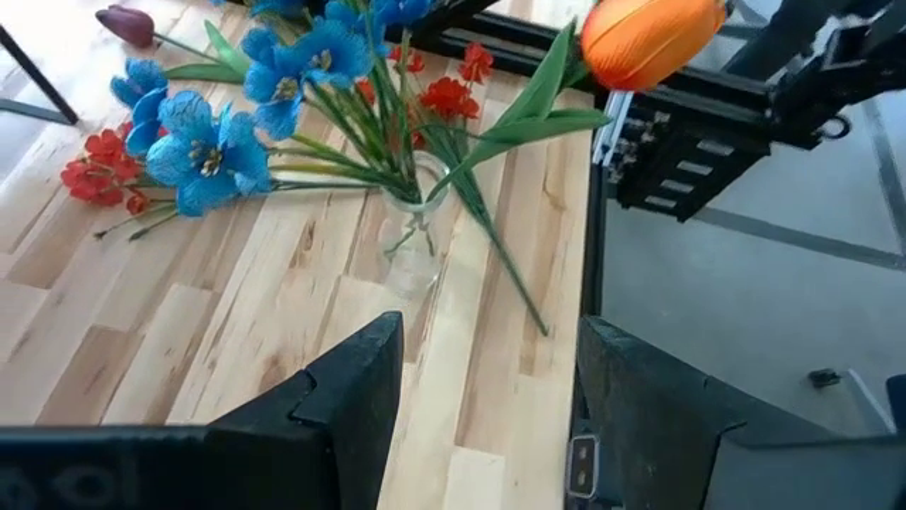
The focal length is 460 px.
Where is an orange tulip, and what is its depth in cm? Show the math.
Location: (649, 36)
Edge pixels: (581, 46), (704, 46)
Size in the image = 704 - 581 = 123 px
Real size ~ 4.2 cm
Depth = focal length * real size / size in the image = 460 * 4.2 / 123 = 15.7 cm
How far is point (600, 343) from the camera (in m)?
0.09
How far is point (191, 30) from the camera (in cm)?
51.1
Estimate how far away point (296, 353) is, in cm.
37.9
